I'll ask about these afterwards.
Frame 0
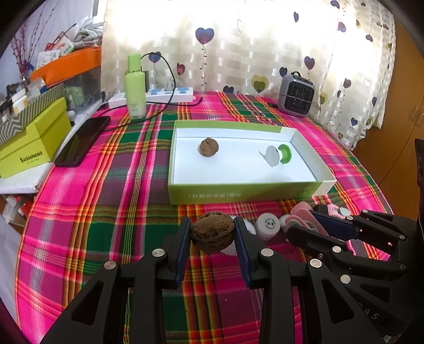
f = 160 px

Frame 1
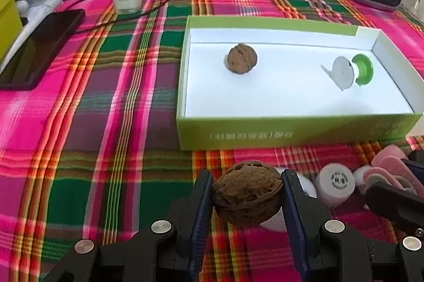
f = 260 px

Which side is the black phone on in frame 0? left
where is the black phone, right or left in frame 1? left
